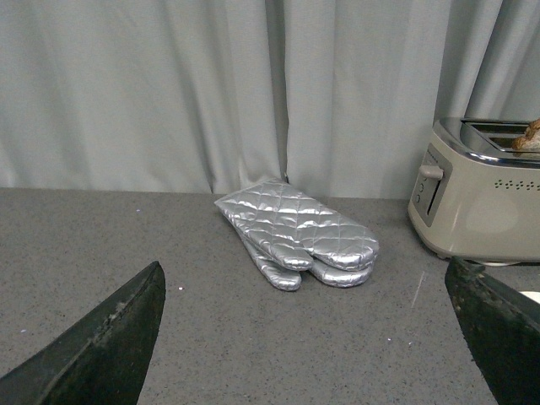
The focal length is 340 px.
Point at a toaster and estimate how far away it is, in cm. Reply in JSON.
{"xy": [473, 210], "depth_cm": 46.7}
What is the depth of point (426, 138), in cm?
60.0
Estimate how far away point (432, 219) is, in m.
0.517
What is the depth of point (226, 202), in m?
0.590
